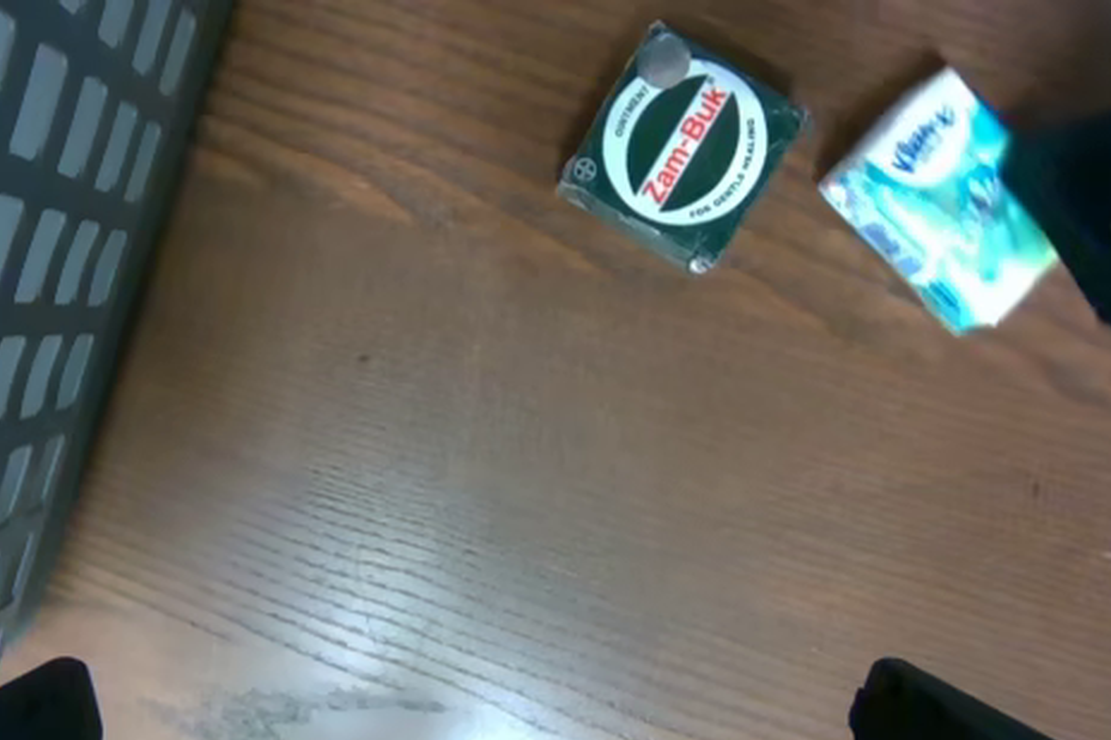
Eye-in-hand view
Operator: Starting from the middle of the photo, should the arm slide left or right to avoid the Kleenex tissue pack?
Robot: left
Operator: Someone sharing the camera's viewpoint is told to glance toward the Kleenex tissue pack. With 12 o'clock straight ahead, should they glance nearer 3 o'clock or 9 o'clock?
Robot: 3 o'clock
